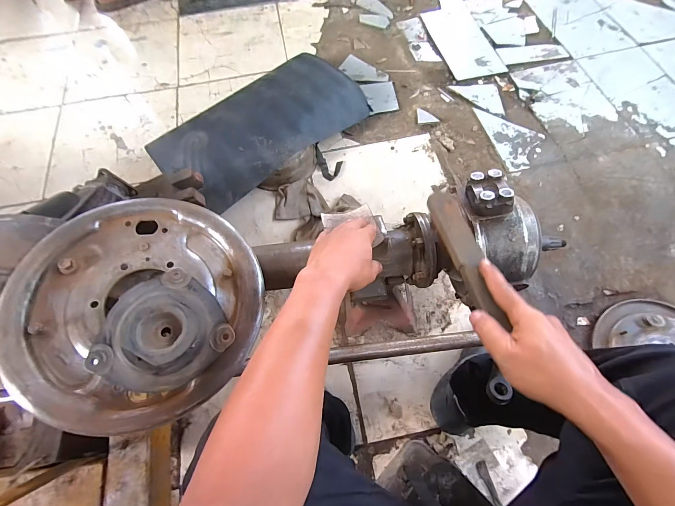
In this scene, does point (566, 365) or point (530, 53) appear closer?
point (566, 365)

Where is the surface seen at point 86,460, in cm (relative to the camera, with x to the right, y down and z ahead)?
(-42.1, 34.9, 51.5)

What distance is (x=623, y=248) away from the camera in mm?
795

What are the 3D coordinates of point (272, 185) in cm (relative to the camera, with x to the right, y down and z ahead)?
(-18.9, -19.6, 89.4)

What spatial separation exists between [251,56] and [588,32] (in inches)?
46.47

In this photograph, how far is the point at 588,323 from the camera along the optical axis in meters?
0.727

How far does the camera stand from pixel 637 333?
0.697 meters

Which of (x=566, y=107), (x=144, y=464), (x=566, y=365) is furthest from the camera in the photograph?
(x=566, y=107)

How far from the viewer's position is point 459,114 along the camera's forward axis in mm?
985

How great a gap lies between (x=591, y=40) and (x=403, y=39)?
0.645 metres

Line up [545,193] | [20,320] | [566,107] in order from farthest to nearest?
[566,107]
[545,193]
[20,320]

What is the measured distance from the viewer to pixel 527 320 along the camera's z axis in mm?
294

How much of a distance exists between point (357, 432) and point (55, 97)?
1326mm

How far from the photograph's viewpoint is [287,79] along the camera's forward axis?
0.892m

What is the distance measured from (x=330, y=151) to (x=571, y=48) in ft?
3.019

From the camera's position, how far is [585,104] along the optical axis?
3.192 ft

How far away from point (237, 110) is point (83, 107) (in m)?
0.564

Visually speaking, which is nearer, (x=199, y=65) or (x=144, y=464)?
(x=144, y=464)

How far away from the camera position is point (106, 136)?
94.8 centimetres

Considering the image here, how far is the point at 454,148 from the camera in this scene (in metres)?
0.948

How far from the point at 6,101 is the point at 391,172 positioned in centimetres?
119.8

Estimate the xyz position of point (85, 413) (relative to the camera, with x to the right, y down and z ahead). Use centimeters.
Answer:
(-27.5, 17.5, 33.5)

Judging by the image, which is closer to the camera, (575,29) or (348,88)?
(348,88)
